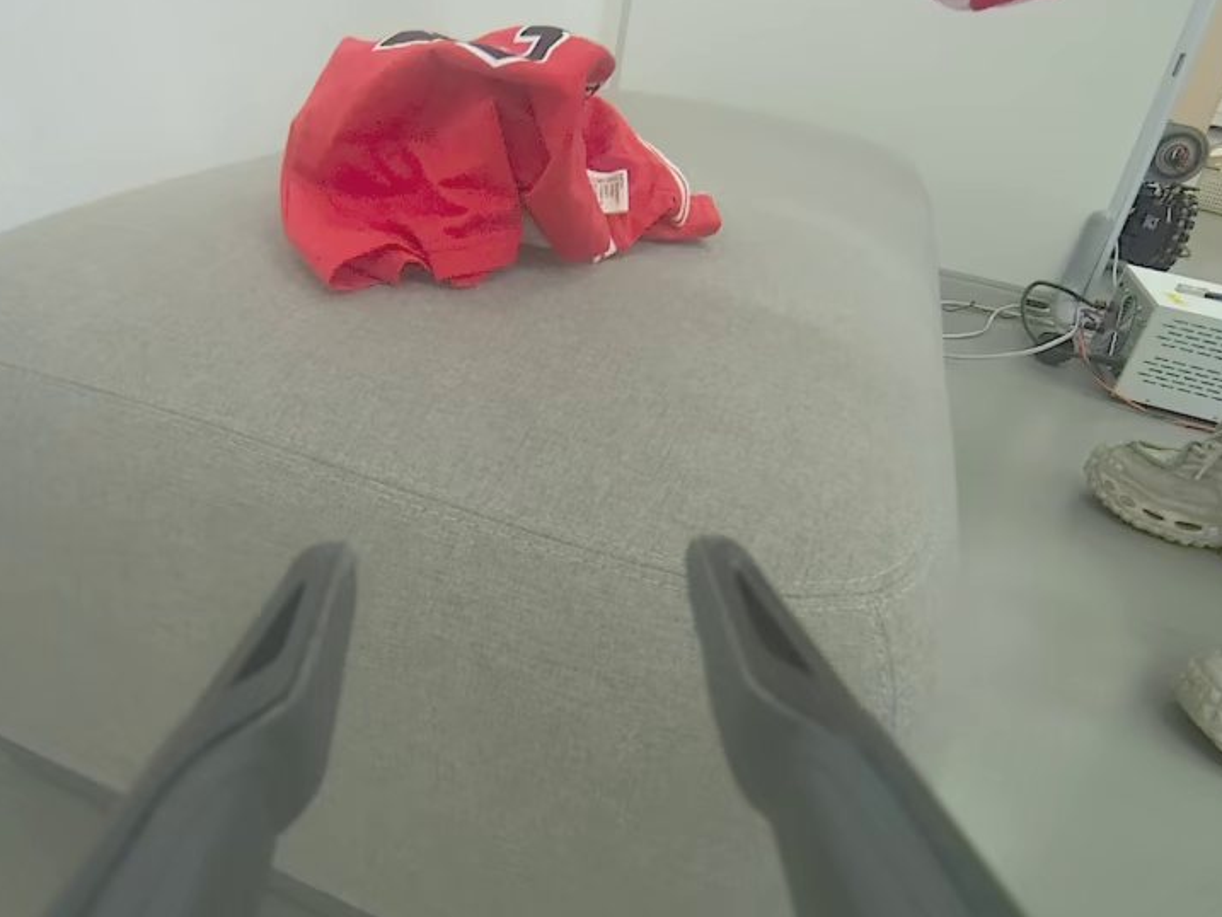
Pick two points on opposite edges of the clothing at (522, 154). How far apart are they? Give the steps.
True span ≈ 19.0 cm
Edge pixels: (282, 165), (655, 149)
Apparent span = sqrt((655 - 282)^2 + (165 - 149)^2) = 373 px
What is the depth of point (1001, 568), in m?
0.836
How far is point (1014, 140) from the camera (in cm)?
129.2
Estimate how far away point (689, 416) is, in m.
0.323
